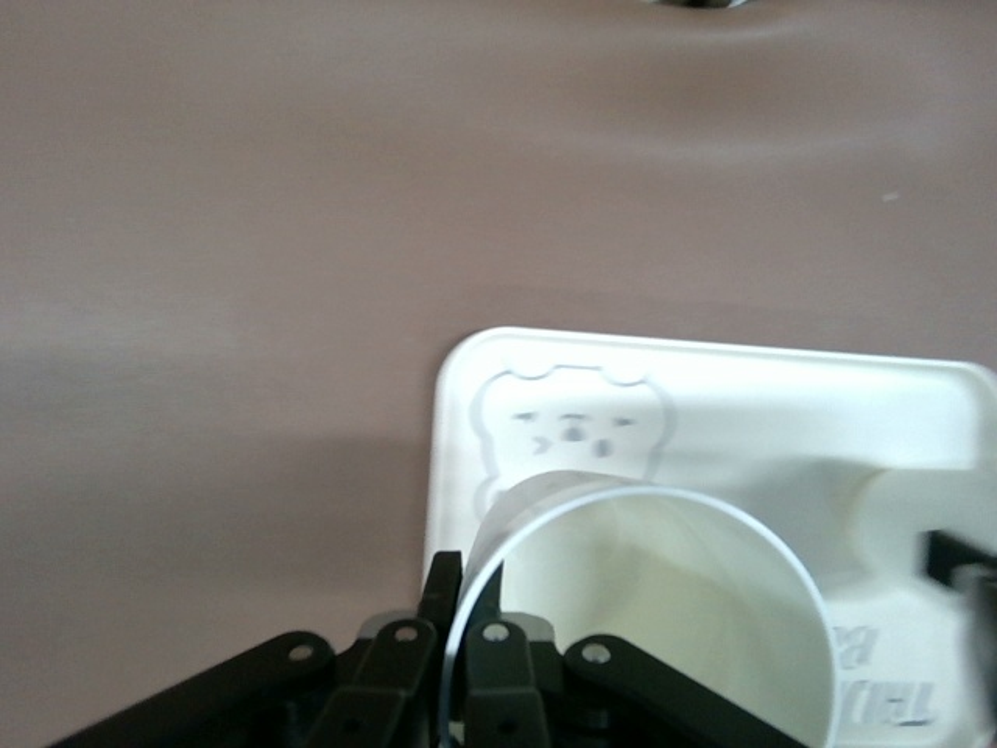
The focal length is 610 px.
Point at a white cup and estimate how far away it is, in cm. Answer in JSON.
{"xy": [659, 568], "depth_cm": 19.1}
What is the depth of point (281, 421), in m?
0.295
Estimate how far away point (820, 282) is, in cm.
32.1
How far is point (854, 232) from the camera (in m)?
0.323
